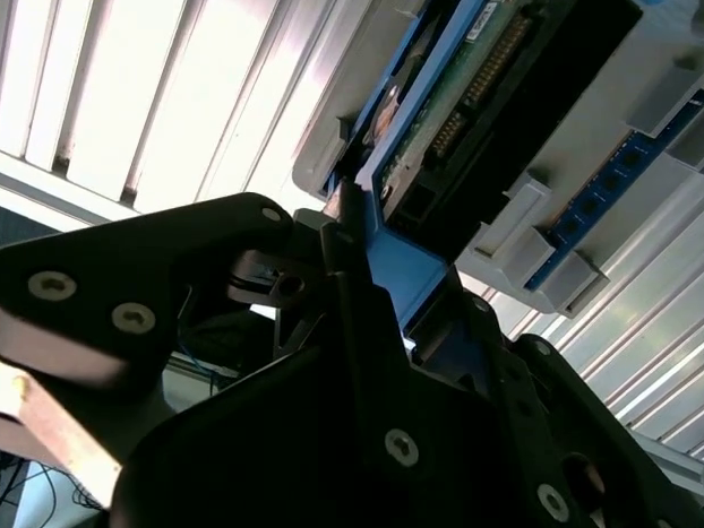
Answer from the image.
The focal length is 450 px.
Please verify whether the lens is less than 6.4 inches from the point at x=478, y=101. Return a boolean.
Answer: true
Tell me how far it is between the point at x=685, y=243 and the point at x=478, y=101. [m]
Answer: Somewhere around 0.275 metres.
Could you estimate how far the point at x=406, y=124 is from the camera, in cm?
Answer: The depth is 13.3 centimetres.
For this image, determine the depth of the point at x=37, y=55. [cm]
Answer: I'd estimate 22.9 centimetres.
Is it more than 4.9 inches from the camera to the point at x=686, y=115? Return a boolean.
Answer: true
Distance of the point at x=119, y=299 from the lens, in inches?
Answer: Maybe 2.7 inches.
